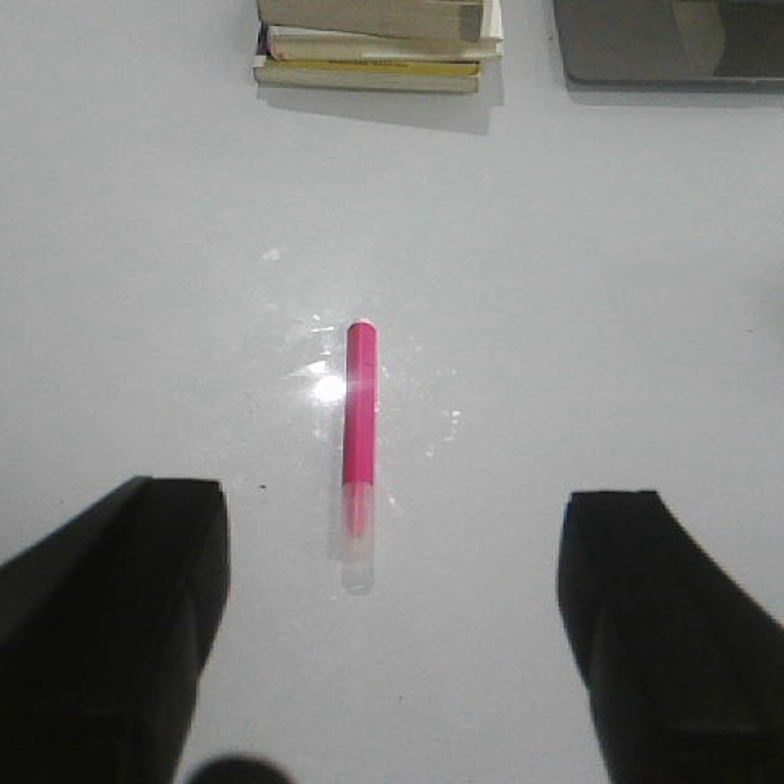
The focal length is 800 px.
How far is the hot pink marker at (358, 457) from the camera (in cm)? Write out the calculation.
Actual span ≈ 12.8 cm
Opposite edges: (356, 559), (362, 321)
Span in the image = √((362 - 356)² + (559 - 321)²) = 238 px
Distance from the camera = focal length · actual span / span in the image = 800 · 12.8 / 238 = 43.0 cm
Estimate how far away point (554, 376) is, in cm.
43.4
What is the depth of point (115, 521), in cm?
9.9
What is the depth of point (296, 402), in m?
0.421
